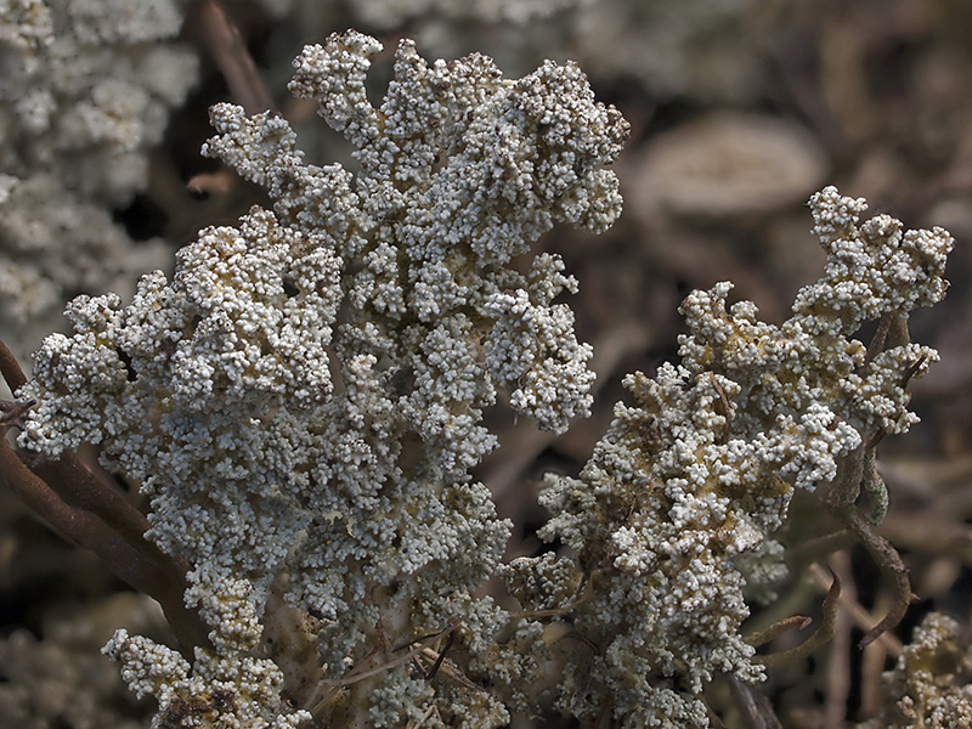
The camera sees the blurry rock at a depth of 11 cm.
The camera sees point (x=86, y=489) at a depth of 7 cm.
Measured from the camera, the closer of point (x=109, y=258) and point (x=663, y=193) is point (x=109, y=258).
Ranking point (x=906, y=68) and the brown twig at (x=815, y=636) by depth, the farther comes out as point (x=906, y=68).
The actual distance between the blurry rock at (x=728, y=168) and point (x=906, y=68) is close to 2 cm.
